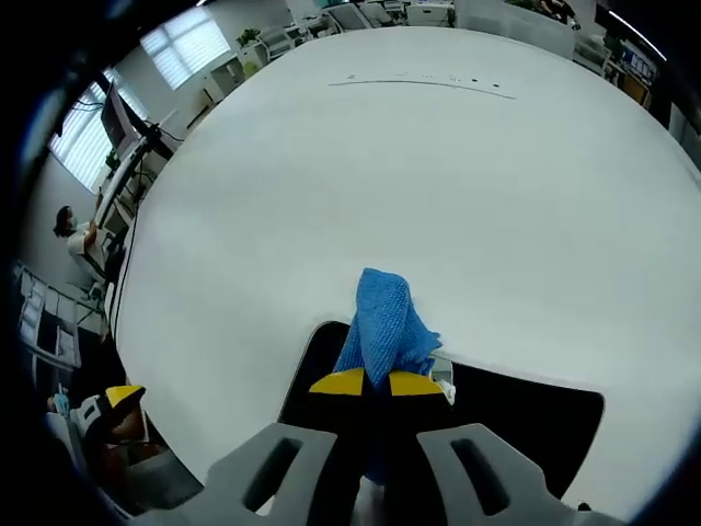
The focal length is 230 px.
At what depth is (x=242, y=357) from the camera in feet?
0.50

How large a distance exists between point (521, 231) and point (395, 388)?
0.14 m

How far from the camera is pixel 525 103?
200 mm

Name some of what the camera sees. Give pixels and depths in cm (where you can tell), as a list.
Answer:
- mirror (526, 422)
- cloth (383, 323): 10.7 cm

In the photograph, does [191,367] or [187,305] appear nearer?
[191,367]

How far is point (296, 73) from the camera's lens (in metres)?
0.38

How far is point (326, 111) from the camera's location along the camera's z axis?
0.841ft

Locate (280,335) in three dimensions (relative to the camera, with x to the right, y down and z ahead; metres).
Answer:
(-0.058, 0.050, 0.153)

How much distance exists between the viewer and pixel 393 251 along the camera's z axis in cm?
15.8

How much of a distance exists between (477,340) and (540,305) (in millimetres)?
54

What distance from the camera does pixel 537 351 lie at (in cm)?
10.9

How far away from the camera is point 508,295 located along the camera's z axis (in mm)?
129

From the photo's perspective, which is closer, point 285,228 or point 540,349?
point 540,349

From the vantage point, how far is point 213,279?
0.19 meters

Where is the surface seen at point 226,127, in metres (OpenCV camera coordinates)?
(-0.267, -0.271, 0.333)

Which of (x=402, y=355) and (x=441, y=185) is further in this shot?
(x=441, y=185)

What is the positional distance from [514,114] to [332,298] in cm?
30.0

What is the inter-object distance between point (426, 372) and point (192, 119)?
4487mm
